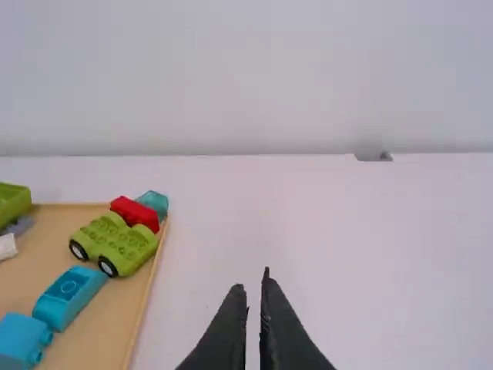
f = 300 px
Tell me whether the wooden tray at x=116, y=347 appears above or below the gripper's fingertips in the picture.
In the picture, the wooden tray at x=116, y=347 is below the gripper's fingertips.
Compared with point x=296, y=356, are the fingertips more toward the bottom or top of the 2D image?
The fingertips are nearer the top of the 2D image than point x=296, y=356.
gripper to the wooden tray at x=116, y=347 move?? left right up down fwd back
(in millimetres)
I'd say 120 mm left, 168 mm down and 103 mm forward.
